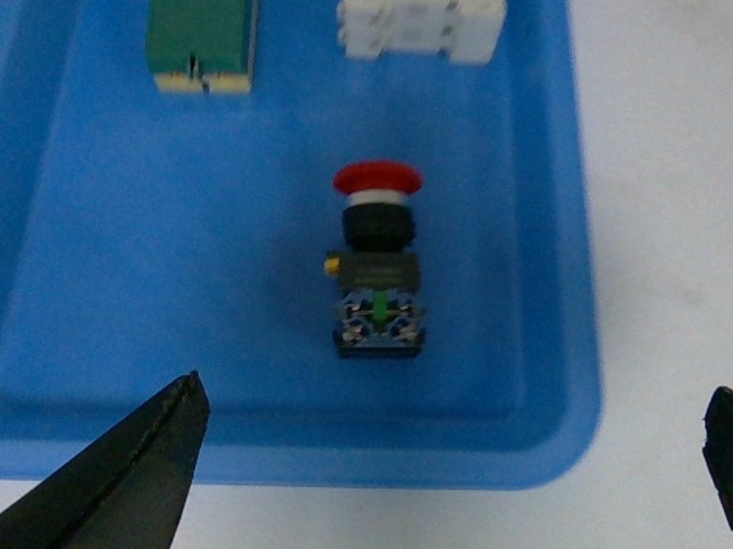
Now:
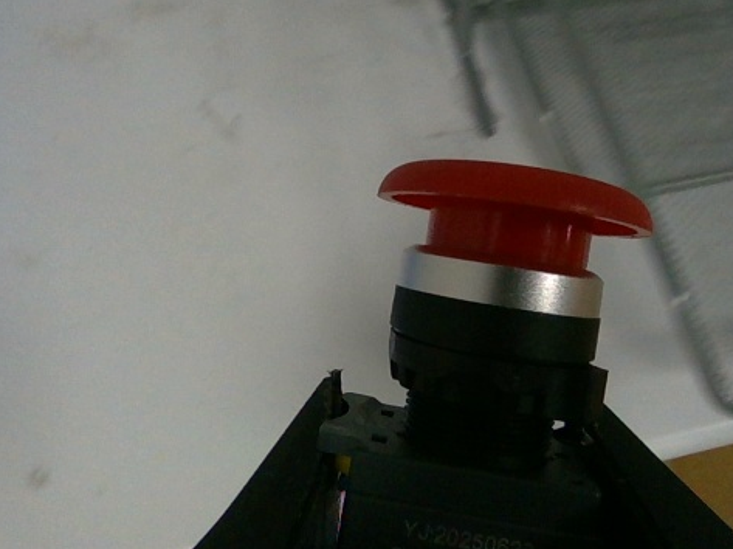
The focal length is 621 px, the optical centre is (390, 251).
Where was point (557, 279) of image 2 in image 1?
moved
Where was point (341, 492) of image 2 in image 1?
on the gripper
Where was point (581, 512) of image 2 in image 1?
on the gripper
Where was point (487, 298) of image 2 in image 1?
moved
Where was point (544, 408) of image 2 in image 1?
on the gripper
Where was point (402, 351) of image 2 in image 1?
on the gripper
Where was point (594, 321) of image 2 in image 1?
on the gripper
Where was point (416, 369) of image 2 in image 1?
on the gripper
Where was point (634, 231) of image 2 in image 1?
on the gripper
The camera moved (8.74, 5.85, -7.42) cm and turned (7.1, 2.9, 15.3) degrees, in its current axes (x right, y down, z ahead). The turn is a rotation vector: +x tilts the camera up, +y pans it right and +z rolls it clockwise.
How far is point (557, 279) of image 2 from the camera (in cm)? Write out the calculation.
Match in image 1: it moved, so can't triangulate
Depth ≈ 7.8 cm
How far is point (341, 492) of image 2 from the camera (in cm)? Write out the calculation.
Match in image 1: it moves with the camera, so can't triangulate
Depth ≈ 8.2 cm
